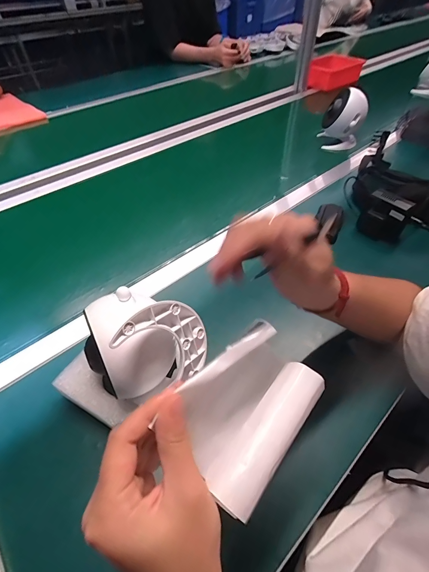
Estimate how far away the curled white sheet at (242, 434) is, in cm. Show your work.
Edges: (321, 376), (208, 490)
Real size ~ 11.2 cm
Apparent size = sqrt((321 - 208)**2 + (490 - 376)**2) = 161 px
Focal length ~ 290 px
Distance from the camera = focal length * real size / apparent size = 290 * 11.2 / 161 = 20.2 cm
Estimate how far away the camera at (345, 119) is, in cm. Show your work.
Edges: (355, 86), (331, 151)
Real size ~ 20.0 cm
Apparent size = sqrt((355 - 331)**2 + (151 - 86)**2) = 69 px
Distance from the camera = focal length * real size / apparent size = 290 * 20.0 / 69 = 84.1 cm
